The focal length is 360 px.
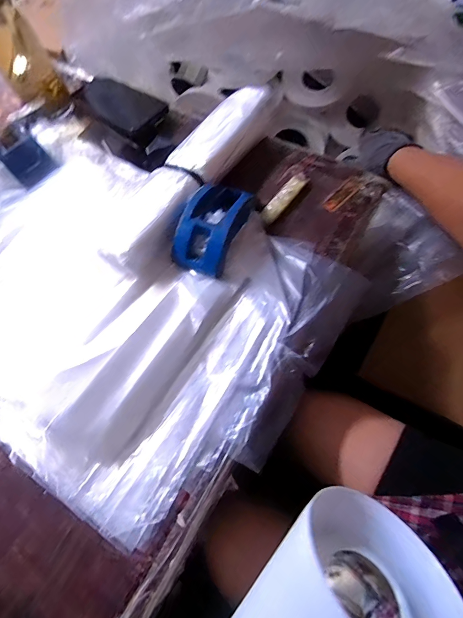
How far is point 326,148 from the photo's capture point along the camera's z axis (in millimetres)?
652

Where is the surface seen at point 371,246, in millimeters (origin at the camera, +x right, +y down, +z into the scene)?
(204, -90, 518)

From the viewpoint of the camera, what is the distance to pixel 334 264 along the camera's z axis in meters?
0.424

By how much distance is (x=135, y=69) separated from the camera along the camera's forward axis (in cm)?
55.5

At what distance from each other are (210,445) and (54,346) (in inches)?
8.00

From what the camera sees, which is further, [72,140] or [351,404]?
[72,140]

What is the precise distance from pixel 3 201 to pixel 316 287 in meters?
0.439

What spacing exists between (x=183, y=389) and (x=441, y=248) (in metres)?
0.392

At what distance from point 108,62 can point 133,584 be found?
26.73 inches

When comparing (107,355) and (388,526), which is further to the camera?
(107,355)

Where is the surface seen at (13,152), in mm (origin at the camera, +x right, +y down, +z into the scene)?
(-298, -214, 486)

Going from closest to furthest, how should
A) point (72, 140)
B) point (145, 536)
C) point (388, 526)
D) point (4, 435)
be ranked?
point (388, 526) < point (145, 536) < point (4, 435) < point (72, 140)

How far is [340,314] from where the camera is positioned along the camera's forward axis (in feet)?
1.345

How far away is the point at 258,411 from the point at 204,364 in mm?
79

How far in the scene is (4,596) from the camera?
0.346 metres

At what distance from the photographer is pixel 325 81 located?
626mm

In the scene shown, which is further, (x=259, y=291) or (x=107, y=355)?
(x=259, y=291)

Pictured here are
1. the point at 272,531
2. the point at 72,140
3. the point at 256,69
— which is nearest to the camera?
the point at 272,531

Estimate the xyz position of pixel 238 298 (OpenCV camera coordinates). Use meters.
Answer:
(0.008, -0.012, 0.423)

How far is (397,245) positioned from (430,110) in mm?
198

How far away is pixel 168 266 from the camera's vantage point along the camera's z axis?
42.7cm

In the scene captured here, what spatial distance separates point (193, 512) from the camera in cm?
35.3

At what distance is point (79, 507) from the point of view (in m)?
0.363
